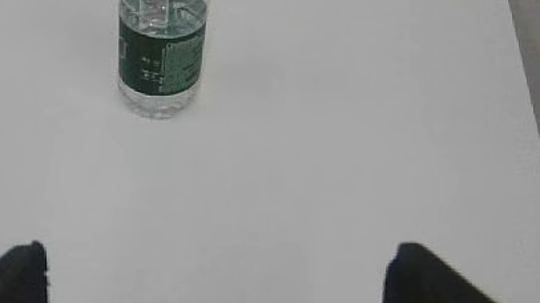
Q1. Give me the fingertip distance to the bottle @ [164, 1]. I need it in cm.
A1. About 30.2 centimetres.

